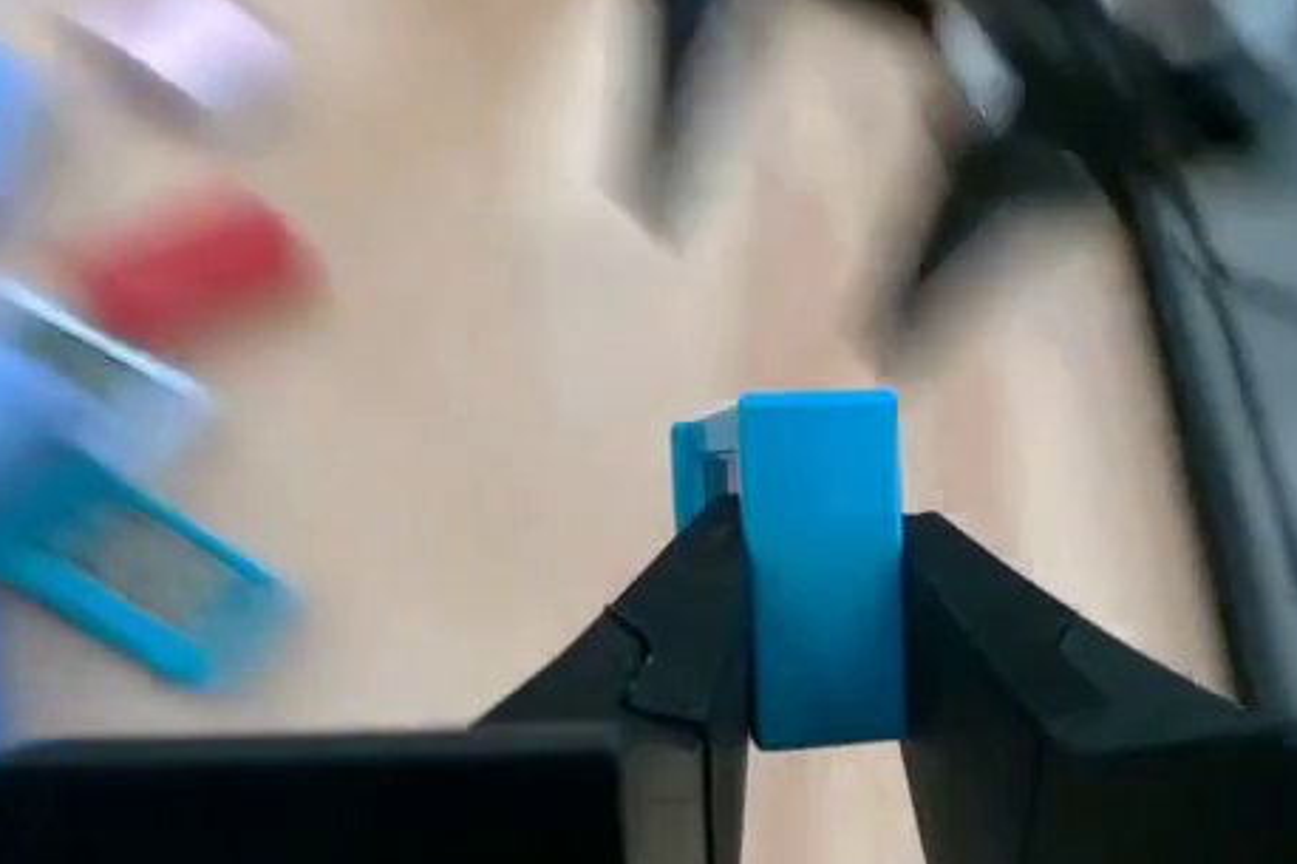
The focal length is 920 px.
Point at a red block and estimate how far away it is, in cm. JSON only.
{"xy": [213, 259], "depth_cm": 30.1}
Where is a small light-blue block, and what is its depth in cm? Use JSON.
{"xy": [800, 448], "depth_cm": 9.2}
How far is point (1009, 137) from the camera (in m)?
0.192
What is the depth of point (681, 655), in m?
0.068
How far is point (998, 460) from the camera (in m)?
0.407
